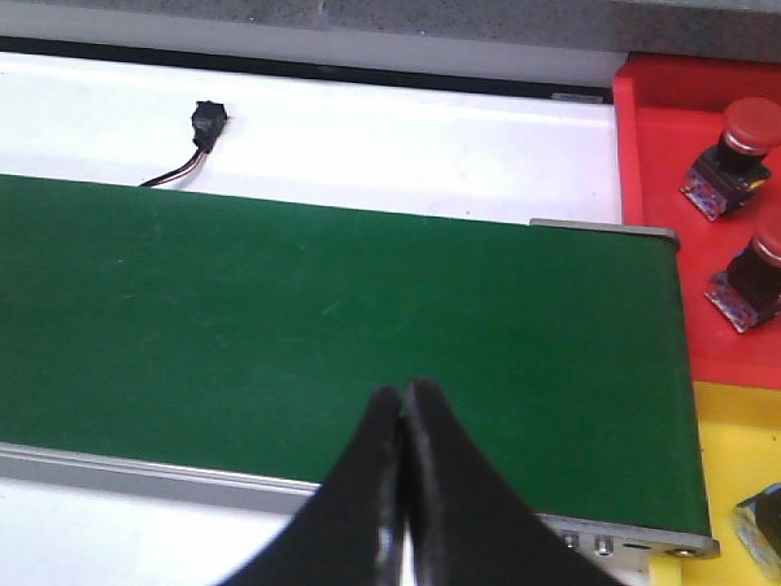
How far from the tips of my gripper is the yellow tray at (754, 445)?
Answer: Something like 300 mm.
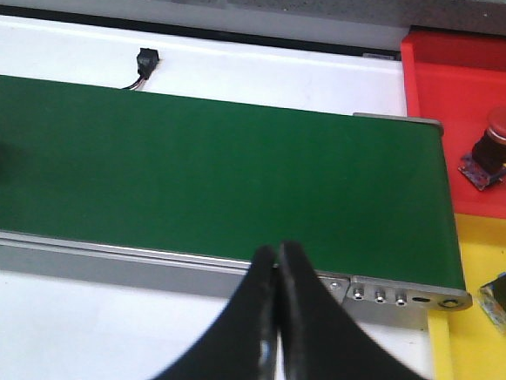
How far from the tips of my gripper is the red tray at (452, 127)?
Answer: Something like 404 mm.
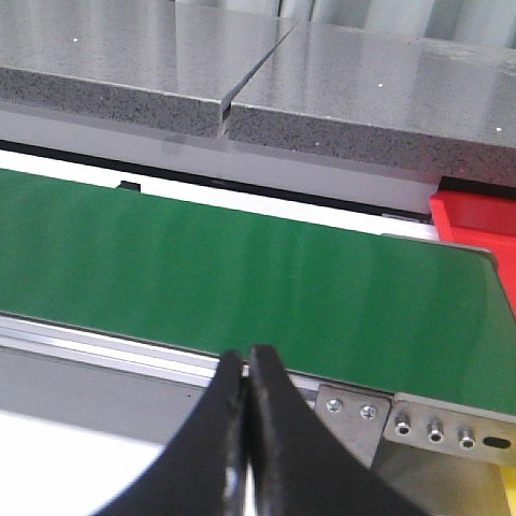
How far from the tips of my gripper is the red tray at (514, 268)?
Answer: Something like 440 mm.
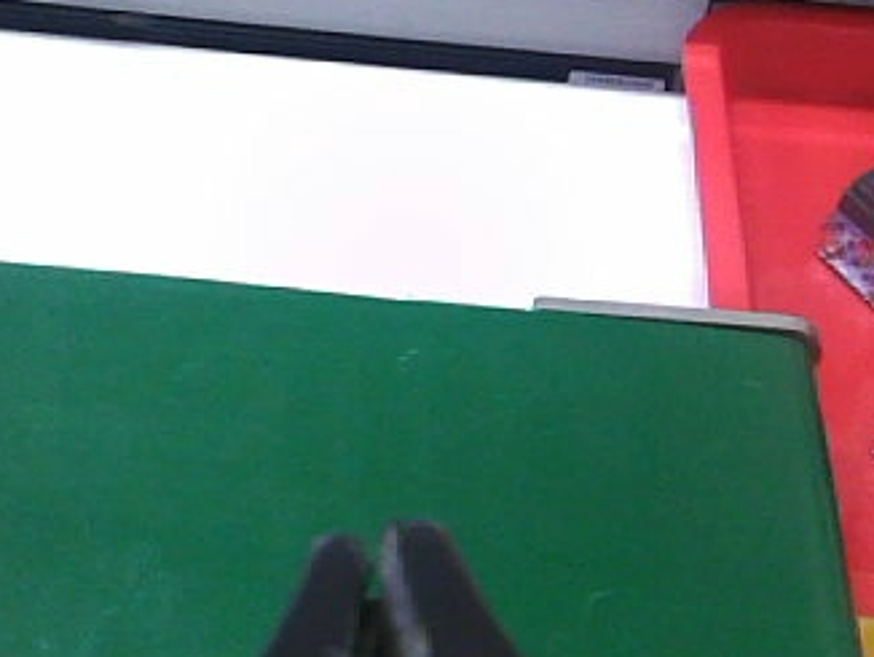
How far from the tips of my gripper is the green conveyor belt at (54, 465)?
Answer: Something like 222 mm.
